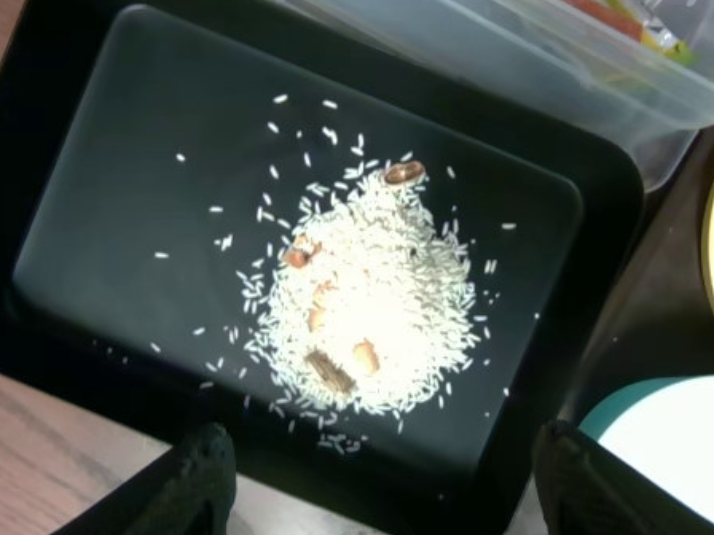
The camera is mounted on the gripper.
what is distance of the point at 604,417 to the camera 219 millimetres
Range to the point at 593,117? 233 millimetres
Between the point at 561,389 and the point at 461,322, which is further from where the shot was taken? the point at 461,322
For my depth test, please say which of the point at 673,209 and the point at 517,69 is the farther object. the point at 673,209
